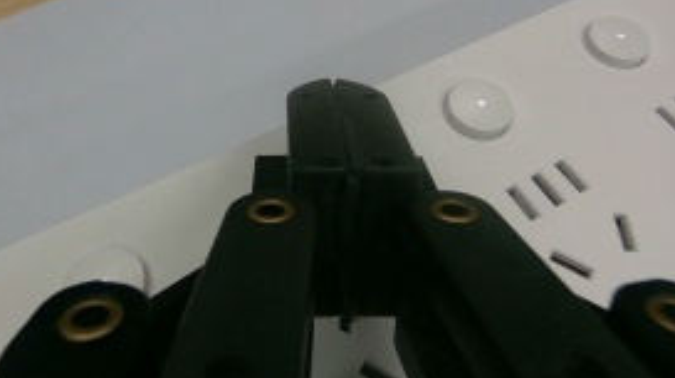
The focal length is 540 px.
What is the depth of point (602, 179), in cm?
11.0
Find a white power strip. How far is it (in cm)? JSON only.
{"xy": [616, 119], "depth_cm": 11.8}
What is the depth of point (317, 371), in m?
0.090
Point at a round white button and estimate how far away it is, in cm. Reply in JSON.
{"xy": [616, 38], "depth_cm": 12.8}
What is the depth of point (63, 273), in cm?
9.8
